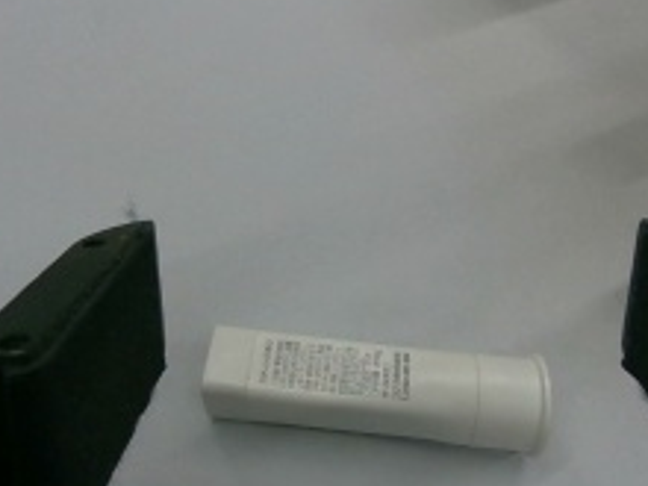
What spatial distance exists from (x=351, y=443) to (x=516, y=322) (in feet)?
0.22

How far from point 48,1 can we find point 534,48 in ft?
0.72

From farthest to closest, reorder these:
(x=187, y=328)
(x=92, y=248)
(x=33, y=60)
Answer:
(x=33, y=60) → (x=187, y=328) → (x=92, y=248)

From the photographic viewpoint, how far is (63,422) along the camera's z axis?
70 mm

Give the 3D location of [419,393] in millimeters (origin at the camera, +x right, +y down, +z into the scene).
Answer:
(24, 38, 163)

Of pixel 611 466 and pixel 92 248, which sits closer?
pixel 92 248

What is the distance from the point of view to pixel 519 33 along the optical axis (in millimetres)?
293

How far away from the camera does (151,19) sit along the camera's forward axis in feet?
0.92

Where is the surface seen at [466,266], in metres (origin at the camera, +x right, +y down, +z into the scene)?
(0.048, 0.008, 0.214)

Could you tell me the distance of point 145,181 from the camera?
22.6 cm

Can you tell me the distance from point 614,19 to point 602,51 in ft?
0.10

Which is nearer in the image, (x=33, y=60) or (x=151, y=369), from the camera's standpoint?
(x=151, y=369)

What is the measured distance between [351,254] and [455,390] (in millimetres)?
65

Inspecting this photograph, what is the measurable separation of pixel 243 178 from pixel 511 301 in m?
0.10

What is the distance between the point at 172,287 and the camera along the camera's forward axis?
0.20 m

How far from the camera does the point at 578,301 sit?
8.20 inches

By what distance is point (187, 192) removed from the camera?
0.734ft

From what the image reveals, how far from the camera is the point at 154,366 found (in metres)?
0.10

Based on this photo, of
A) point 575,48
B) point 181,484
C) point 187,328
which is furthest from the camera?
point 575,48

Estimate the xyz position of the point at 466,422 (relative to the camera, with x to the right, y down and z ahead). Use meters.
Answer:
(0.036, 0.045, 0.162)

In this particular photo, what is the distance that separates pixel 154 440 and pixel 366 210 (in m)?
0.10

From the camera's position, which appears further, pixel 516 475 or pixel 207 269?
pixel 207 269

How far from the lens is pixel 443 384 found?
0.16 metres
